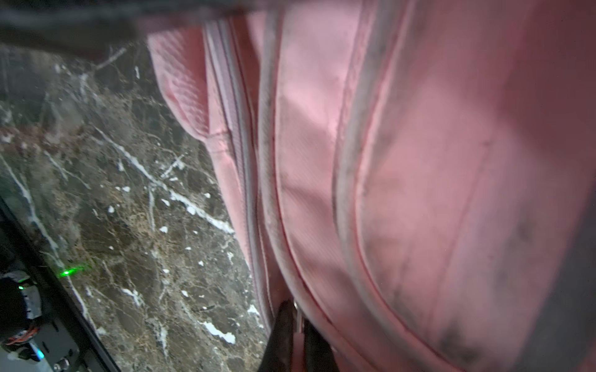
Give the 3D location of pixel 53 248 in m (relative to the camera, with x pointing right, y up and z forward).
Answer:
(-0.284, -0.061, 0.244)

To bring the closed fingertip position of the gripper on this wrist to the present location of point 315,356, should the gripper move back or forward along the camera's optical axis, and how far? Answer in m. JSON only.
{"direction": "back", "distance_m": 0.031}

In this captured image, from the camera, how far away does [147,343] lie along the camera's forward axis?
205mm

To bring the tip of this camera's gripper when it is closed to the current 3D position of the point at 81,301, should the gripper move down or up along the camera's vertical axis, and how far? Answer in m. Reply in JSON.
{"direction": "down", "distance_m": 0.064}

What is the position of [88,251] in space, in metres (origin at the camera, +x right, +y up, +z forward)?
(-0.221, -0.058, 0.223)

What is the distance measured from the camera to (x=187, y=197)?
0.17 metres

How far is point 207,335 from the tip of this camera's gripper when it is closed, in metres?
0.13

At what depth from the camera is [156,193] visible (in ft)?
0.60

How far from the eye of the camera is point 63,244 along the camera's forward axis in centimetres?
23.7

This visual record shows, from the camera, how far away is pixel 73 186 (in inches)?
8.69

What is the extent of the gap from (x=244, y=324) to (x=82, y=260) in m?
0.20

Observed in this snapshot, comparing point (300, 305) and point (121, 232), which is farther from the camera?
point (121, 232)

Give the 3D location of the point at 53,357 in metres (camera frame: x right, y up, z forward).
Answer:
(-0.288, -0.183, 0.247)

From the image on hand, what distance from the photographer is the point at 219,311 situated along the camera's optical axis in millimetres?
171

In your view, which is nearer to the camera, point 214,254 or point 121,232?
point 214,254

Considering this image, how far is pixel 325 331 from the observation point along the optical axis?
0.251 feet

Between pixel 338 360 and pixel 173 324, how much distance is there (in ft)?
0.58

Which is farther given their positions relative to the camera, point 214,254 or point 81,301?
point 81,301

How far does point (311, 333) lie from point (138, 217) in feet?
0.64

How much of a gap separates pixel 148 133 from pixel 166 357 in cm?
19.5

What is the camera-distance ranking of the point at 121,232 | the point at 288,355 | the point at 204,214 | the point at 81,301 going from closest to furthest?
1. the point at 288,355
2. the point at 204,214
3. the point at 121,232
4. the point at 81,301

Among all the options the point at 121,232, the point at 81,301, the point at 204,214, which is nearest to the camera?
the point at 204,214

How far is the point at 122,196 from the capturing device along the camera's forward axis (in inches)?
7.77

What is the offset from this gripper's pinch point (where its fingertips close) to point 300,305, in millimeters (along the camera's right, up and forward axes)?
(3, 11, -15)

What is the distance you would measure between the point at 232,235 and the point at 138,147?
11.5 cm

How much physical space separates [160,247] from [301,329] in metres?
0.16

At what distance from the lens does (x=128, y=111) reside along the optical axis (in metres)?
0.18
